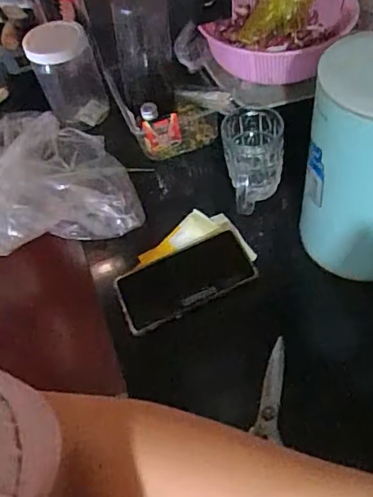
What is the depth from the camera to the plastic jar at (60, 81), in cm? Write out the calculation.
Edge pixels: (47, 23), (89, 128)
True span across the line of sight ~ 18.0 cm
Apparent span = sqrt((89 - 47)**2 + (128 - 23)**2) = 113 px
Focal length ~ 510 px
Depth = focal length * true span / apparent span = 510 * 18.0 / 113 = 81.2 cm
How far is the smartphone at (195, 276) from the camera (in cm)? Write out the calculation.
Edge pixels: (122, 310), (245, 251)
True span across the line of sight ~ 16.5 cm
Apparent span = sqrt((245 - 122)**2 + (310 - 251)**2) = 136 px
Depth = focal length * true span / apparent span = 510 * 16.5 / 136 = 61.9 cm
